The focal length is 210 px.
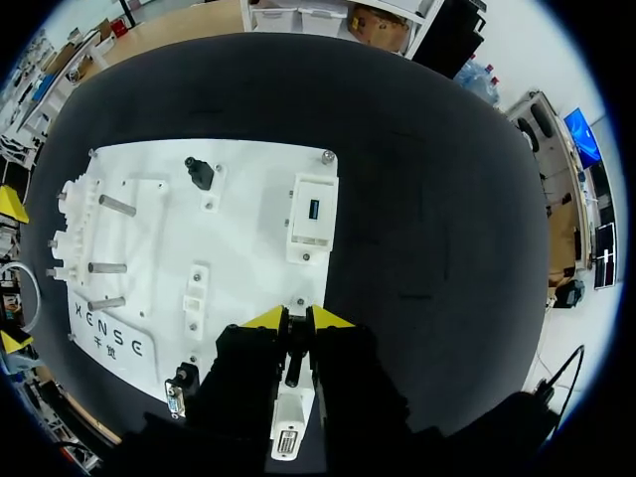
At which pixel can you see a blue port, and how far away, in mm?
(312, 213), 128 mm

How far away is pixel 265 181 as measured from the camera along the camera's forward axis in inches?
5.94

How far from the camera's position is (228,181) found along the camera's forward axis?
14.9cm

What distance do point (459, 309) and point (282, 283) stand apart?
0.545 ft

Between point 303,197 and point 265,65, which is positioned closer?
point 303,197

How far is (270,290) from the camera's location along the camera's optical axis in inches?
5.46

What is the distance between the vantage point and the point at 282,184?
0.151m

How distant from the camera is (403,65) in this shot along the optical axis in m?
0.196

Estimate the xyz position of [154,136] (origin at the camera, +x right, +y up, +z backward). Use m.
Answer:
(-0.157, 0.100, -0.158)

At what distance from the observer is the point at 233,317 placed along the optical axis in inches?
5.28

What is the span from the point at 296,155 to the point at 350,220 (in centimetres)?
6.5

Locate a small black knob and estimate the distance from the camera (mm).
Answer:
(200, 172), 115 mm

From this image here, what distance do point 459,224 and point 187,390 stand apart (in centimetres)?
26.3

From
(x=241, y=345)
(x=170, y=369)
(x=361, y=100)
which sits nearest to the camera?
(x=241, y=345)

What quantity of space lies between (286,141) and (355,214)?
0.271 feet

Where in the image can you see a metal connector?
[286, 430]

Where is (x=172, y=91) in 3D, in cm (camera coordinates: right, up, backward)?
(-15.9, 16.7, -16.8)

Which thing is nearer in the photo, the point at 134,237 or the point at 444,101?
the point at 134,237

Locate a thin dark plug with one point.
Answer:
[290,367]

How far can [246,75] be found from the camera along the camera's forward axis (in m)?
0.176

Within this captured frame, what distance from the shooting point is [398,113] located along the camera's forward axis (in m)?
0.178
